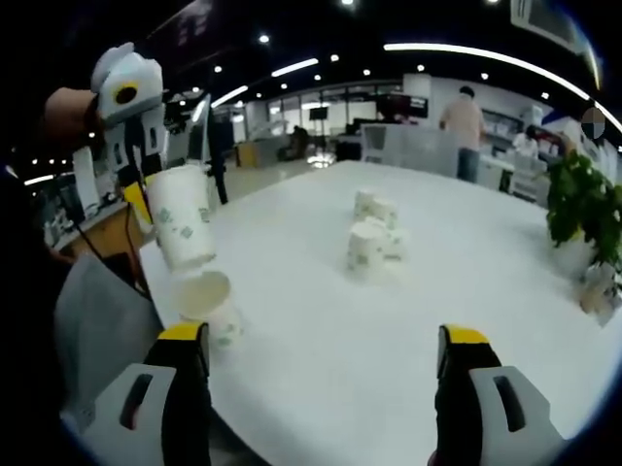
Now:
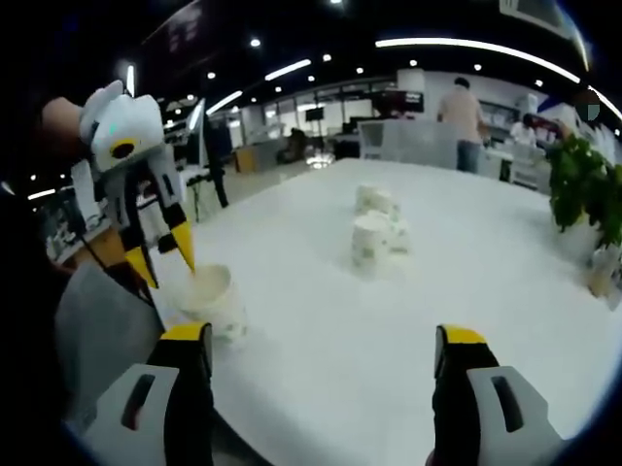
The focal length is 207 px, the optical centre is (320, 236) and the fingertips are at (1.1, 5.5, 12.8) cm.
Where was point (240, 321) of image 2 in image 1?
[236, 324]
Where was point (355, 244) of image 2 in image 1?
[350, 250]
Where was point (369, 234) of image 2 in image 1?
[364, 242]
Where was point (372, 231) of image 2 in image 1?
[366, 239]
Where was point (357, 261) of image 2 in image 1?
[352, 267]
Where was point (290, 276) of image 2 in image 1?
[286, 277]
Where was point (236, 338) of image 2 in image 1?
[233, 339]
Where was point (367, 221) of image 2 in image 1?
[363, 229]
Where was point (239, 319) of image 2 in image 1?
[235, 322]
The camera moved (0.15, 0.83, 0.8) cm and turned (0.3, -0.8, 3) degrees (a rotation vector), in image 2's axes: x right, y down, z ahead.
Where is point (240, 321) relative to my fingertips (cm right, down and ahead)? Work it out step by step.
In image 1: (236, 324)
Lens distortion: too large to triangulate
Depth ~ 19.9 cm
Right of the camera ~ -8.7 cm
Down from the camera ~ 9.3 cm
Offset = (right, down, depth) - fingertips = (-8.7, 9.3, 19.9) - (1.1, 5.5, 12.8) = (-9.8, 3.8, 7.1) cm
Between the fingers? no
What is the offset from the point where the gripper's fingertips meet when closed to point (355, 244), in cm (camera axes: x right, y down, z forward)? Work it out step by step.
In image 1: (350, 250)
Lens distortion: small
Without the rotation = (350, 250) rotated by (-0.3, 0.8, -3) degrees = (354, 249)
Disparity in y = 249 - 244 = 5 px, too small to triangulate
Depth ~ 29.8 cm
Right of the camera = (x - centre x) * depth / focal length = (355 - 320) * 29.8 / 207 = 5.0 cm
Down from the camera = (y - centre y) * depth / focal length = (244 - 236) * 29.8 / 207 = 1.2 cm
Offset = (right, down, depth) - fingertips = (5.0, 1.2, 29.8) - (1.1, 5.5, 12.8) = (3.9, -4.3, 17.0) cm
Between the fingers? no
